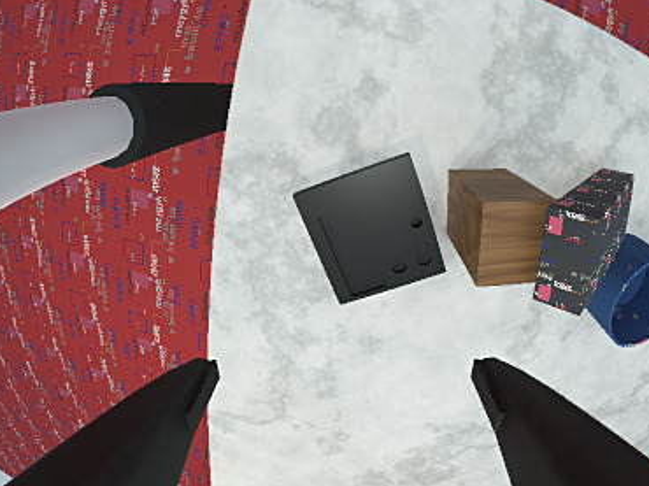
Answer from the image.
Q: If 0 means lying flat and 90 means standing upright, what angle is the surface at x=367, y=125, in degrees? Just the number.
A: 0
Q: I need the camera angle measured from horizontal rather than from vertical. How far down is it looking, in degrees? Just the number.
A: 67
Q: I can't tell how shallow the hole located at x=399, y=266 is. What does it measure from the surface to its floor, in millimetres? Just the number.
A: 6
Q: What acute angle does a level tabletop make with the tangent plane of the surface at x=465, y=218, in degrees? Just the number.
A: 90
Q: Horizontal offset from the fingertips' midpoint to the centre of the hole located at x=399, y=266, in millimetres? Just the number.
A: 105
